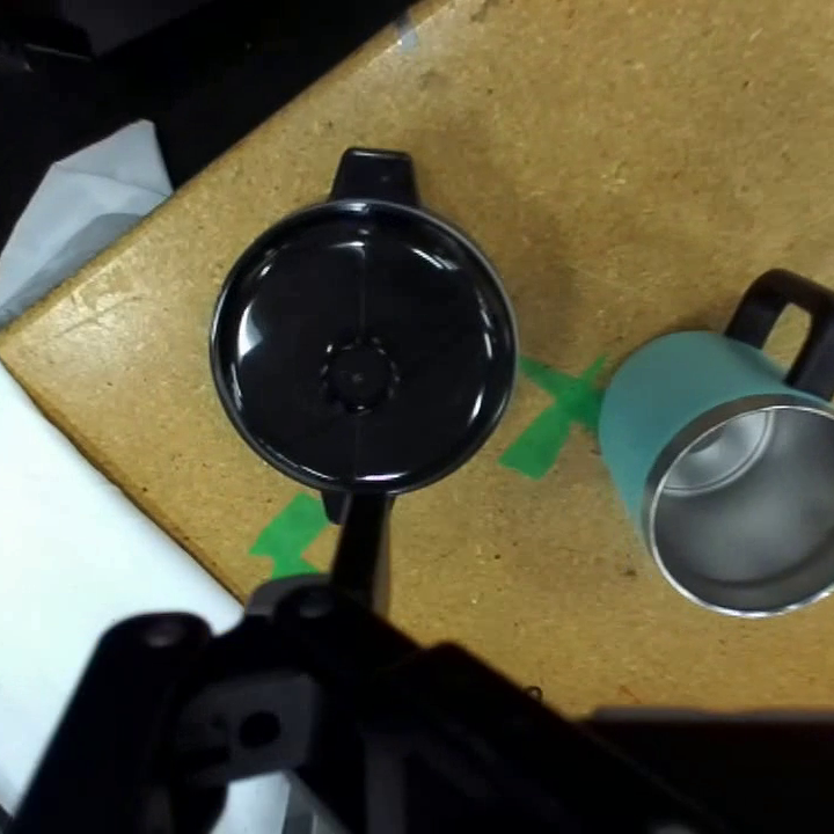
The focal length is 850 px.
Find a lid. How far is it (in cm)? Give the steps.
Position in the image: (360, 339)
Endpoints: (212, 341), (514, 349)
Size in the image = sqrt((514 - 212)**2 + (349 - 341)**2) = 302 px
True size ~ 11.5 cm
Depth = focal length * true size / size in the image = 850 * 11.5 / 302 = 32.4 cm
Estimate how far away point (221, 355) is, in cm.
32.2
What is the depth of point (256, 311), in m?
0.32
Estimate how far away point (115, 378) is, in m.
0.41
